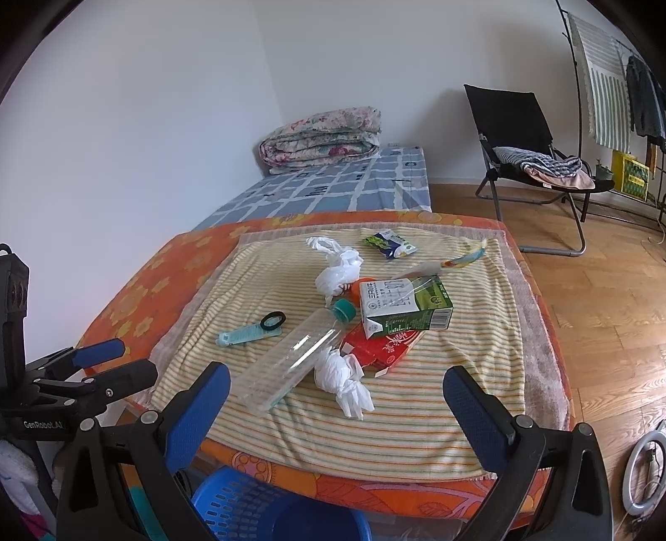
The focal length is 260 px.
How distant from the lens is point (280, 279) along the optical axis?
48.3cm

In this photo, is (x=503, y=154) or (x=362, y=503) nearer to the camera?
(x=362, y=503)

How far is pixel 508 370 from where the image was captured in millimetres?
248

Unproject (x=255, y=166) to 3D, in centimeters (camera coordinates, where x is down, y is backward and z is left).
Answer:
(-65.9, -147.8, 48.4)

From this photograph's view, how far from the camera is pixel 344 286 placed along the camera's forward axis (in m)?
0.386

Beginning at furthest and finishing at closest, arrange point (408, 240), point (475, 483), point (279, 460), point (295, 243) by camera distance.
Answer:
point (295, 243), point (408, 240), point (279, 460), point (475, 483)

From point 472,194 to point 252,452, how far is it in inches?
70.29

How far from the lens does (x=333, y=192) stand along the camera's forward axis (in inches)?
37.93

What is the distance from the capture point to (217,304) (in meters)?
0.454

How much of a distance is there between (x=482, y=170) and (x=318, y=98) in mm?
1304

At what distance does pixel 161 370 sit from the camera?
0.348 metres

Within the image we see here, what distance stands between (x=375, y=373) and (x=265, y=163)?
1629mm

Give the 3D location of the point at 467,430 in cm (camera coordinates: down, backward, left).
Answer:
(6.0, -7.5, -5.2)

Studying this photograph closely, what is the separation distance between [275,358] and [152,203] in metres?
0.939

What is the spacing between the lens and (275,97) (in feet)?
5.215

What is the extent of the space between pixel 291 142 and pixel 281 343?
140.5 centimetres

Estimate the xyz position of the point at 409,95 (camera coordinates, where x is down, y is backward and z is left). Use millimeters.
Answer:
(-1217, -1422, -517)

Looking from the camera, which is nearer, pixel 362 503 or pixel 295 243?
pixel 362 503

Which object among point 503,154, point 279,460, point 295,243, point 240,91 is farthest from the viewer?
point 240,91

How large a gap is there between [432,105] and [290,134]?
38.87 inches

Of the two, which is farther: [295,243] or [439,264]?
[295,243]

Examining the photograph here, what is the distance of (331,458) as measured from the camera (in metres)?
0.217

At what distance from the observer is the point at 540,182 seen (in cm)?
67.8
